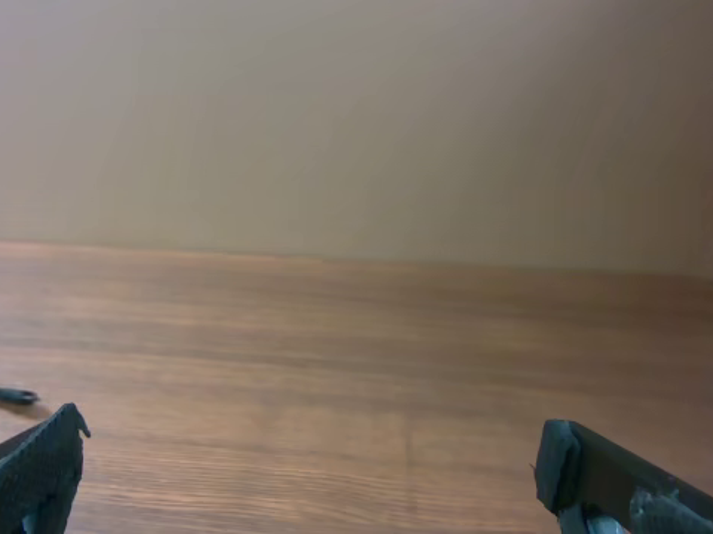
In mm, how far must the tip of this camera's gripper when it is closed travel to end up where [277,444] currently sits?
261

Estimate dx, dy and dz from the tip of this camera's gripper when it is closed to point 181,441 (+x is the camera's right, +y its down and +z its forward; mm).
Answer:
(-115, 88, 234)

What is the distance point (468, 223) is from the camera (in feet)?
2.037

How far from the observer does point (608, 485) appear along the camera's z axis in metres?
0.080

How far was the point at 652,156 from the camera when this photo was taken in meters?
0.593

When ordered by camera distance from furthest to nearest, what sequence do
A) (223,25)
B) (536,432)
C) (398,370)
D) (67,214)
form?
(67,214)
(223,25)
(398,370)
(536,432)

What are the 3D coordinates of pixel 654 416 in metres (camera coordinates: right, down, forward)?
(0.237, 0.120, 0.403)

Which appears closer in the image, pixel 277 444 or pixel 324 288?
pixel 277 444

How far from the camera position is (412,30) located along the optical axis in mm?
521

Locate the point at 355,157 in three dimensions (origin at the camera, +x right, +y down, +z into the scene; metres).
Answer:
(-0.002, -0.130, 0.578)

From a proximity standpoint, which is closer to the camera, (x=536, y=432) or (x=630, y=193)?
(x=536, y=432)

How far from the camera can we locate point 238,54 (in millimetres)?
521

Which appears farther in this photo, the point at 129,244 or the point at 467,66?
the point at 129,244

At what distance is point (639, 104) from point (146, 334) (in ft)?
1.923

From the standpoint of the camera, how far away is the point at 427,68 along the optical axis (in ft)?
1.769

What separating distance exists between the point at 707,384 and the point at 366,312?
312 millimetres

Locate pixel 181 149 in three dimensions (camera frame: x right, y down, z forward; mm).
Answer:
(-211, -142, 563)

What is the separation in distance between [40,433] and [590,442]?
94mm

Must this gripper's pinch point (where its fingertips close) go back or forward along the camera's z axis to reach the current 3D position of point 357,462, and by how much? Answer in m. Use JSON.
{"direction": "forward", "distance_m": 0.234}

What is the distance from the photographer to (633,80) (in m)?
0.555

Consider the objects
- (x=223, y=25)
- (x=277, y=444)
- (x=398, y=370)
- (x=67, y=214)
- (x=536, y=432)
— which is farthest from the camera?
(x=67, y=214)

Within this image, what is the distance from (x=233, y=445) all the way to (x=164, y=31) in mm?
439

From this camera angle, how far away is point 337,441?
0.344 m

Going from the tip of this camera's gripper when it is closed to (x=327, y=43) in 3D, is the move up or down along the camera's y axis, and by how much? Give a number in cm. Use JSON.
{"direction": "up", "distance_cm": 27.8}

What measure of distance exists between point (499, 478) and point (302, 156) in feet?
1.316

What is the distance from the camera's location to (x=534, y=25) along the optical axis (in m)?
0.526

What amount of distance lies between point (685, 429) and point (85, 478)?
438 mm
